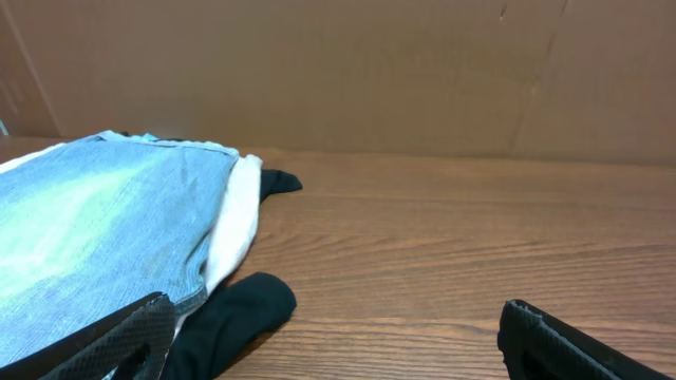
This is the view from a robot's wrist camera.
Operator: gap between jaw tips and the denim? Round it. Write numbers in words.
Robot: thirty-three centimetres
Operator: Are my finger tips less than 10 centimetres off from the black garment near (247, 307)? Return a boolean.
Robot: false
